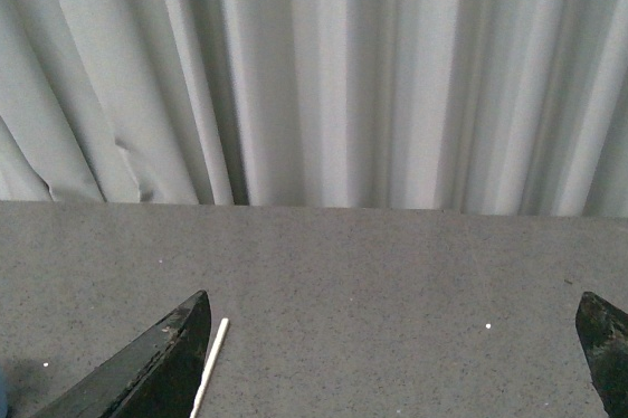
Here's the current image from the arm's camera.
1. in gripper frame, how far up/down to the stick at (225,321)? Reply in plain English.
The gripper's vertical error to the stick at (225,321), expressed in its own frame, is 11.1 inches down.
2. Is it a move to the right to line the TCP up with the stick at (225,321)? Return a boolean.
False
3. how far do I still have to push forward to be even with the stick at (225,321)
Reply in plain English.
Moving straight along its axis, the tool tip reaches the level of the stick at (225,321) after 10.9 inches.
